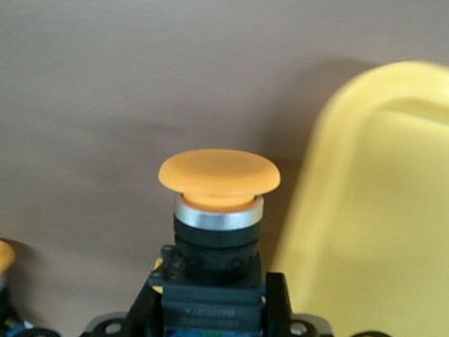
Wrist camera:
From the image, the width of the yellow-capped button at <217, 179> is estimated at 4cm.
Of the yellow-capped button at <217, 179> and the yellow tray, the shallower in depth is the yellow-capped button.
